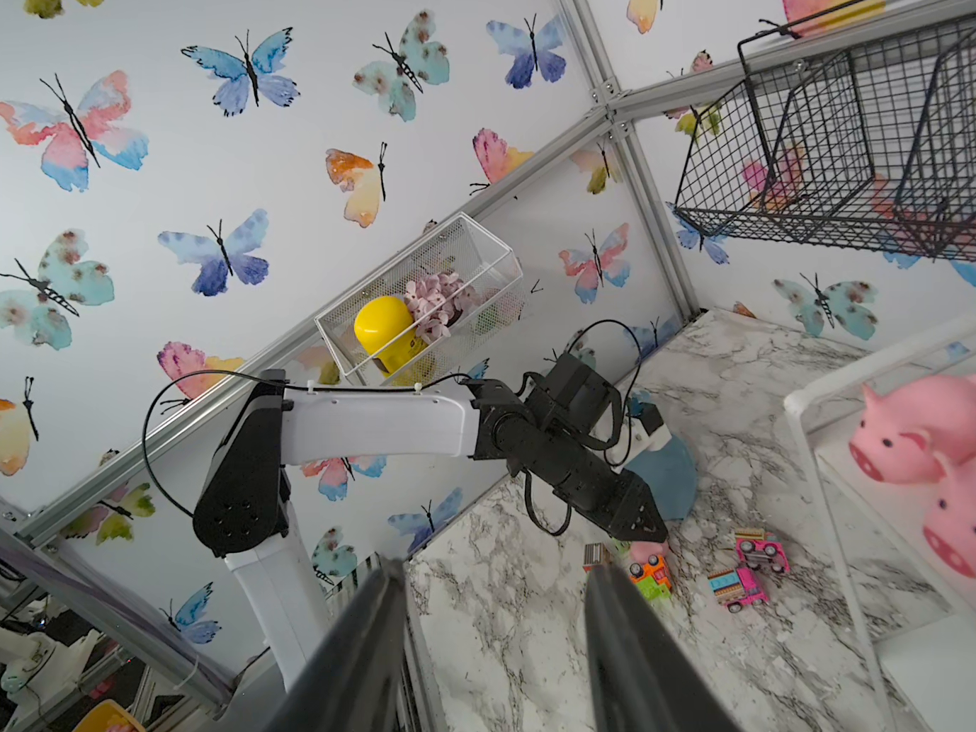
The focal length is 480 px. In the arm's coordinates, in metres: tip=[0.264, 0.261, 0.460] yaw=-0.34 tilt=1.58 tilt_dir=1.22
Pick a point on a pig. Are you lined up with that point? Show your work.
Pig: pixel (938, 411)
Spot straight below the gripper: below the image
Error right in the image: about 0.142 m
Error up in the image: about 0.085 m
Image right, in the arm's axes = (cos(yaw), sin(yaw)) = (cos(-0.34), sin(-0.34)) = (0.943, -0.333)
Image up, in the arm's axes = (-sin(yaw), cos(yaw)) = (0.333, 0.943)
Move = error right * image right + error up * image up = 0.142 * (0.943, -0.333) + 0.085 * (0.333, 0.943) = (0.162, 0.033) m
Goal = tip + move = (0.264, 0.261) + (0.162, 0.033) = (0.426, 0.294) m
Length of the move = sqrt(0.162^2 + 0.033^2) = 0.165 m
Lined up (within 0.02 m)? 0.165 >= 0.02, so no
